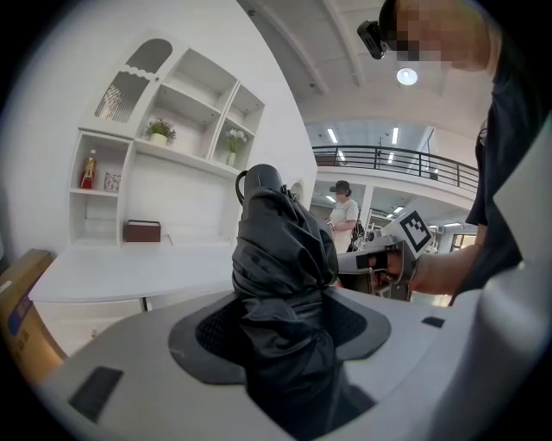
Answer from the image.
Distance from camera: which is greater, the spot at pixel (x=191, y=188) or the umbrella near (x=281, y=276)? spot at pixel (x=191, y=188)
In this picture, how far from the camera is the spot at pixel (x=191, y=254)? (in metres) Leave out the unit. 0.64
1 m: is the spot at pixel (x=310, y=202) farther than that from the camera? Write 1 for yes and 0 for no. 1
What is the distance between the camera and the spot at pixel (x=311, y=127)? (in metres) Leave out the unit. 4.61
